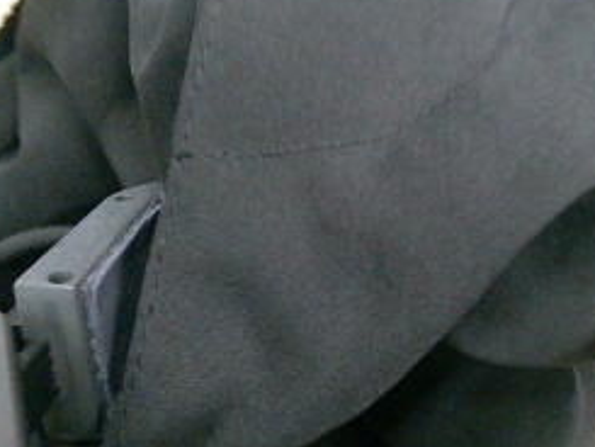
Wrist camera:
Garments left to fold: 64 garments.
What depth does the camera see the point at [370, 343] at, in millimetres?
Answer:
72 mm.
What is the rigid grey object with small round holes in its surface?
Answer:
A gripper finger
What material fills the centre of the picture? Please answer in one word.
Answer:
Fabric
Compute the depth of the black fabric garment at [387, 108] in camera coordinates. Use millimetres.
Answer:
66 mm.
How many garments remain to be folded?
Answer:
64 garments
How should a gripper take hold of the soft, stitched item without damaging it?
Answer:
Pinch a fold gently
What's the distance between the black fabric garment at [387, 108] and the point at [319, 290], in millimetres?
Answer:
25 mm.
